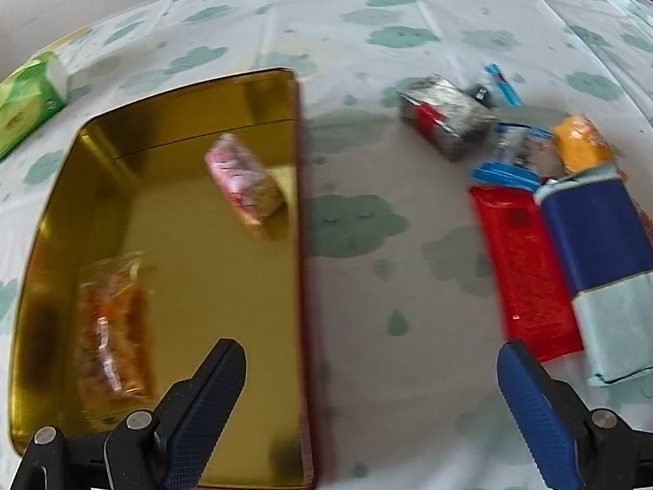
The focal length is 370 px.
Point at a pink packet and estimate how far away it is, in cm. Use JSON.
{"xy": [243, 176], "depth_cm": 19.1}
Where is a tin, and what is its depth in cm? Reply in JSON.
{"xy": [297, 257], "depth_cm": 14.6}
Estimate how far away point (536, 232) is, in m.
0.192
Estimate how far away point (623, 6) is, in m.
0.403
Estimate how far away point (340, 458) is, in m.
0.154
